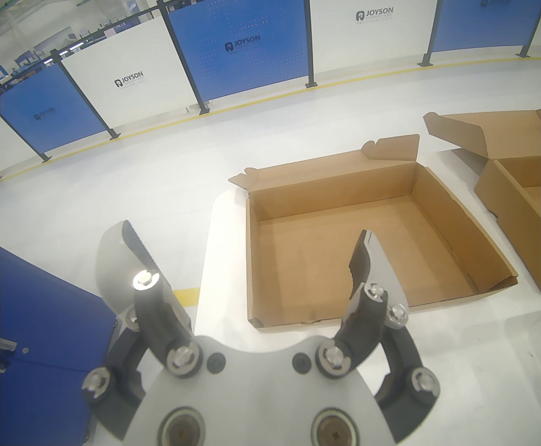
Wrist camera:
the spot at pixel (118, 148) camera depth: 2.89m
depth of the spot at pixel (293, 43): 2.40m
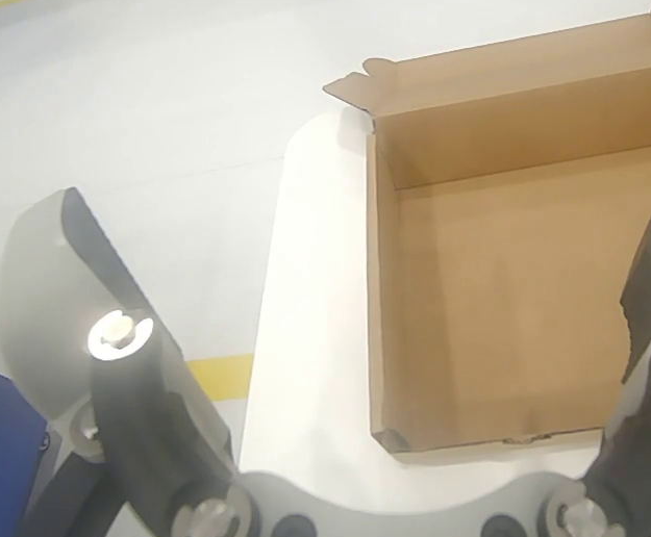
the spot at pixel (346, 303) camera depth: 0.38m
depth of the spot at pixel (43, 2): 3.12m
